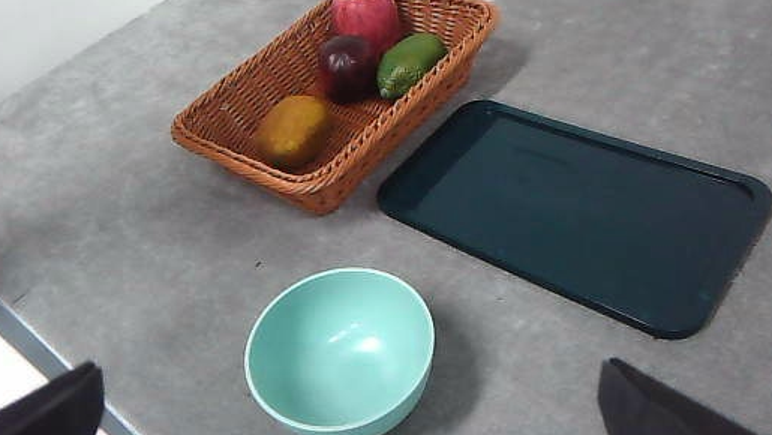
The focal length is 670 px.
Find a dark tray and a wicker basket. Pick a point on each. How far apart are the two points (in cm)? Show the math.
Dark tray: pixel (574, 215), depth ≈ 52.0 cm
Wicker basket: pixel (225, 116), depth ≈ 64.5 cm
Gap in the image plane ≈ 30.7 cm
Depth gap = 64.5 - 52.0 = 12.5 cm
Straight-line distance = √(gap in the image plane² + depth gap²) = √(30.7² + 12.5²) = 33.1 cm
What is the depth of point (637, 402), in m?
0.106
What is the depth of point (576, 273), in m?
0.482
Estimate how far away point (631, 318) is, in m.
0.448
